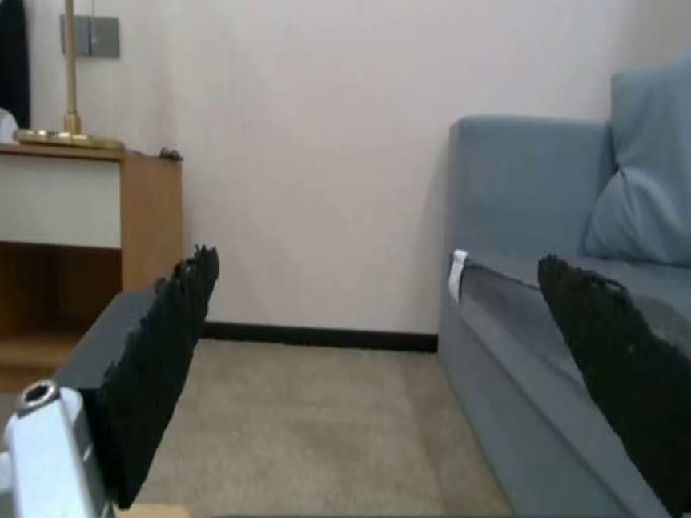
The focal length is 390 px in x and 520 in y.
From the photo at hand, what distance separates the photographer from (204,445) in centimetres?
78.8

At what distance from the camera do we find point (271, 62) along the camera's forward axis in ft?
4.094

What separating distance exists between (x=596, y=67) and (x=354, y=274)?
92.0 centimetres

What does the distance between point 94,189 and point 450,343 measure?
93.8 centimetres

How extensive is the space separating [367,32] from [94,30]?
0.863m

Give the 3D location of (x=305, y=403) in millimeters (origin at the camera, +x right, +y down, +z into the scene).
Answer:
(-101, 271, 973)

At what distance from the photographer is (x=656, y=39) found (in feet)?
4.087

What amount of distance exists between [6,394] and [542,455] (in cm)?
111.5

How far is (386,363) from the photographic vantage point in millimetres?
1214

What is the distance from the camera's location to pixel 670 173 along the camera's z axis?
91.1 cm

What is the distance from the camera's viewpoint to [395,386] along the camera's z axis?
1.089m

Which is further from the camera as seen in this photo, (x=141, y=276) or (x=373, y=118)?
(x=373, y=118)

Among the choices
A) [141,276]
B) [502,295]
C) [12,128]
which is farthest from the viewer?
[12,128]

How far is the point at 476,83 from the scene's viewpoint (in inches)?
49.31

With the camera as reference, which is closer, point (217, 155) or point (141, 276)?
point (141, 276)

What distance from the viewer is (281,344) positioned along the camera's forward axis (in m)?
1.306

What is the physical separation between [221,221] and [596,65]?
126.5cm

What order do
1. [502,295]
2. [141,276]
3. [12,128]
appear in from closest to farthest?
[502,295] < [141,276] < [12,128]

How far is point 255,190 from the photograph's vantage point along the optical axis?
4.187 ft

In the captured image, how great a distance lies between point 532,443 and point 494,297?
22.1 cm

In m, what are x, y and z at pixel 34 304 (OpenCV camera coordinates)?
(-0.872, 0.096, 1.079)

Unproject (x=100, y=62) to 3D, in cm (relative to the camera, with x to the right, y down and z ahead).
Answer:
(-78.3, -47.0, 124.0)

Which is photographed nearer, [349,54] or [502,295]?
[502,295]
